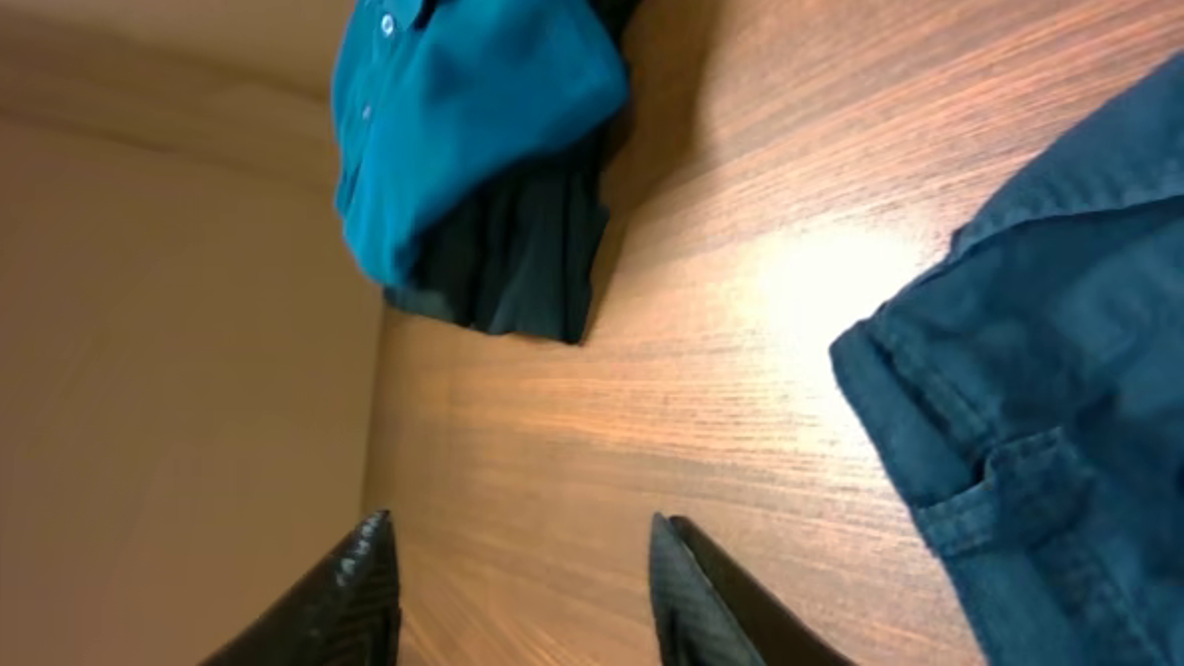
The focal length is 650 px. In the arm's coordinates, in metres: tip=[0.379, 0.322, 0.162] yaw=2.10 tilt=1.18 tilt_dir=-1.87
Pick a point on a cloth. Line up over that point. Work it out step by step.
Cloth: at (1061, 555)
Where the gripper would land: (1031, 534)
Error right in the picture ≈ 0.006 m
Error up in the picture ≈ -0.004 m
Picture right, in the arm's axes = (cos(yaw), sin(yaw)) = (cos(2.10), sin(2.10)) = (-0.505, 0.863)
Picture up, in the arm's axes = (-sin(yaw), cos(yaw)) = (-0.863, -0.505)
Move = error right * picture right + error up * picture up = 0.006 * (-0.505, 0.863) + (-0.004) * (-0.863, -0.505) = (0.000, 0.007) m
New position = tip + move = (0.379, 0.322) + (0.000, 0.007) = (0.379, 0.329) m
Length of the move = sqrt(0.000^2 + 0.007^2) = 0.007 m
Lined up before the move (within 0.02 m)? 0.007 < 0.02, so yes
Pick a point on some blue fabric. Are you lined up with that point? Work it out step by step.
Blue fabric: at (481, 70)
Where the gripper would land: (1031, 534)
Error right in the picture ≈ -0.178 m
Error up in the picture ≈ 0.233 m
Picture right, in the arm's axes = (cos(yaw), sin(yaw)) = (cos(2.10), sin(2.10)) = (-0.505, 0.863)
Picture up, in the arm's axes = (-sin(yaw), cos(yaw)) = (-0.863, -0.505)
Move = error right * picture right + error up * picture up = -0.178 * (-0.505, 0.863) + 0.233 * (-0.863, -0.505) = (-0.111, -0.271) m
New position = tip + move = (0.379, 0.322) + (-0.111, -0.271) = (0.268, 0.051) m
Length of the move = sqrt((-0.111)^2 + (-0.271)^2) = 0.293 m
Lined up (within 0.02 m)? 0.293 >= 0.02, so no
